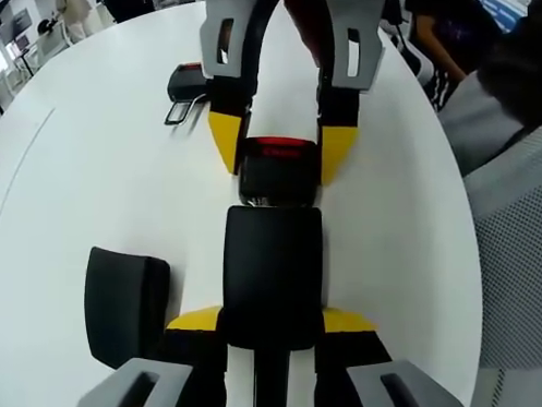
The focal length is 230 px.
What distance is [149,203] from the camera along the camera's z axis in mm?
153

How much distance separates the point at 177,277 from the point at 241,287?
0.051 metres

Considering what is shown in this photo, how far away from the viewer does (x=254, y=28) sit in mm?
108

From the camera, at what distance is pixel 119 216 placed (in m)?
0.148

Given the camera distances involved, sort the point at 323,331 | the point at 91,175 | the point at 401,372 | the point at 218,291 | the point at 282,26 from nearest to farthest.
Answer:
1. the point at 401,372
2. the point at 323,331
3. the point at 218,291
4. the point at 91,175
5. the point at 282,26

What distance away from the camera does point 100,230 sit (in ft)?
0.469

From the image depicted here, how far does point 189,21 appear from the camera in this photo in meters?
0.312

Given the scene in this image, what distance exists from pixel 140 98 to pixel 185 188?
0.141 metres

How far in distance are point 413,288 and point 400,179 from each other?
85mm

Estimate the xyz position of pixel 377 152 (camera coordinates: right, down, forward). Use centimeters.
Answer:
(8.9, -4.2, 17.6)

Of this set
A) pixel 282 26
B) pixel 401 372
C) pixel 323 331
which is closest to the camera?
pixel 401 372

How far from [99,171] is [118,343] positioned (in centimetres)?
14.7

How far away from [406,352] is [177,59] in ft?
1.237

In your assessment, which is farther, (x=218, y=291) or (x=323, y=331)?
(x=218, y=291)

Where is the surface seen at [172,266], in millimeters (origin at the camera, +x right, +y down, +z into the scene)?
(-62, 40, 135)

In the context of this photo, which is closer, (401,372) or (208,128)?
(401,372)

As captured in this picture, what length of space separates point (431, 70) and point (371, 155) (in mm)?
797

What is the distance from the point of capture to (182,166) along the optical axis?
0.167 m

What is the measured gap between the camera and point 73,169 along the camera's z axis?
167mm

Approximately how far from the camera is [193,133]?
18.2 cm

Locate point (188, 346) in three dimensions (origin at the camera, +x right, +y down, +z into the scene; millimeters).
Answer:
(-30, 52, 69)

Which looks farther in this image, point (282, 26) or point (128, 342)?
point (282, 26)

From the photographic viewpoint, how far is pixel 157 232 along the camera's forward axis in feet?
0.473
